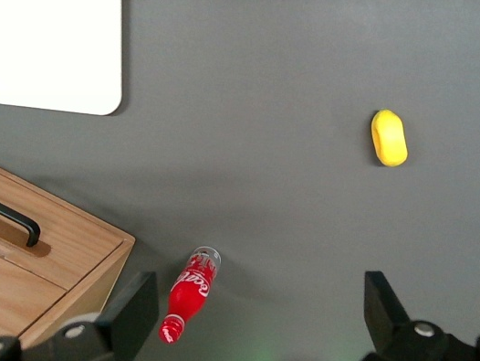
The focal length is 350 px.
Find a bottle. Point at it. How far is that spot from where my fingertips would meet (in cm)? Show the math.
Where the fingertips would meet: pixel (256, 278), depth ≈ 15.5 cm
Bottle: pixel (190, 290), depth ≈ 49.5 cm
Forward = object depth - fingertip depth = 49.5 - 15.5 = 34.0 cm
Right of the fingertips ≈ -11.6 cm
Down from the fingertips ≈ 13.4 cm
Straight-line distance = √(forward² + right² + down²) = √(34.0² + (-11.6)² + 13.4²) = 38.3 cm
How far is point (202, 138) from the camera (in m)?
0.561
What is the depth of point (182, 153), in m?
0.569
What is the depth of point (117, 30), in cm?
52.5
